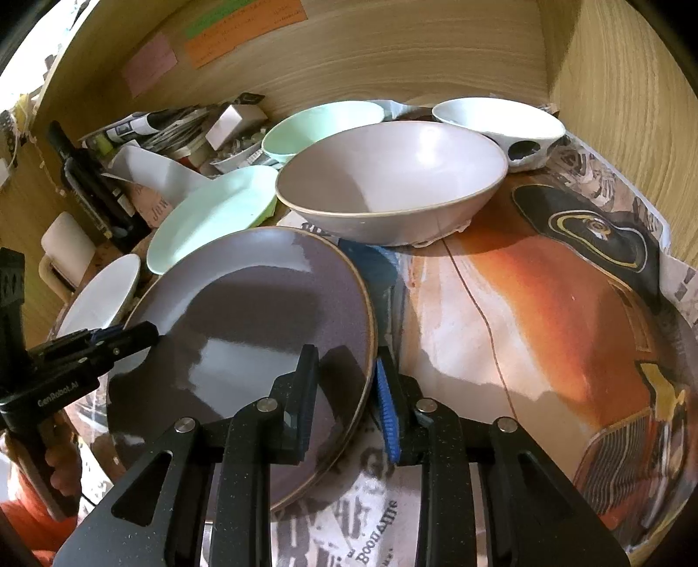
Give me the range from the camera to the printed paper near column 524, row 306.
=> 0.115 m
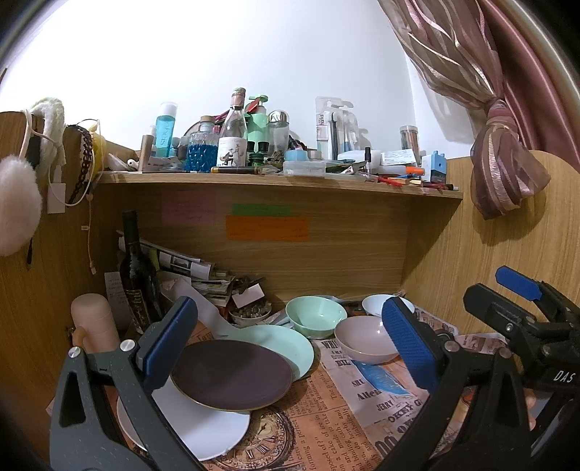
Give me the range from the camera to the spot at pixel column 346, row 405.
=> 0.256 m
